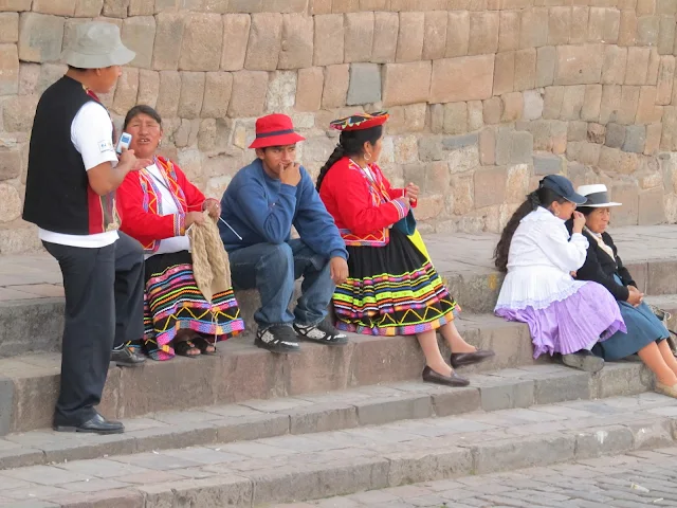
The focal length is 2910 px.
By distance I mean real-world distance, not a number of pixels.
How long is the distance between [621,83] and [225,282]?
13079mm

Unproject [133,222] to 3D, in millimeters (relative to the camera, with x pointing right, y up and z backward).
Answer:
(-1024, 156, -14531)

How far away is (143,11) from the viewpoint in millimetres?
19312

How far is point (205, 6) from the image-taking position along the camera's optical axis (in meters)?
20.2

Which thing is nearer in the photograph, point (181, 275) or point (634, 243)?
point (181, 275)

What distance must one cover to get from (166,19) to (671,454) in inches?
215

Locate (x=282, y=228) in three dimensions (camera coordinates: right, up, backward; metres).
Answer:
(-0.29, 0.14, -15.32)

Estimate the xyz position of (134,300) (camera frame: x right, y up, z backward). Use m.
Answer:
(-0.99, -0.22, -14.09)

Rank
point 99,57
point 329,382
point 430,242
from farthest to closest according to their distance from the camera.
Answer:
point 430,242, point 329,382, point 99,57

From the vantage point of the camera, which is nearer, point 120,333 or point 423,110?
point 120,333

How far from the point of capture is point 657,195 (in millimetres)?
27906

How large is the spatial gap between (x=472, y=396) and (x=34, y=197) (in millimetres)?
3951

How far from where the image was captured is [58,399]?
13414 millimetres

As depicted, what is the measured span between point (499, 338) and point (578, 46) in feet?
29.8

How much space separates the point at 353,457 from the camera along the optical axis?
13.7 metres

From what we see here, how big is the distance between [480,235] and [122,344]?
999 centimetres

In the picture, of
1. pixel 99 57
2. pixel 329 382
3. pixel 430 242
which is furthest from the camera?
pixel 430 242

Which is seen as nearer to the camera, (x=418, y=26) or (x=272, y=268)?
(x=272, y=268)

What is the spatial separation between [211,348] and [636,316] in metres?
4.16

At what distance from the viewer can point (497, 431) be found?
1541cm

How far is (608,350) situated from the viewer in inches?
721

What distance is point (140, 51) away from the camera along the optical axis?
1934 cm

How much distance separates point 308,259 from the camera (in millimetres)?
16094
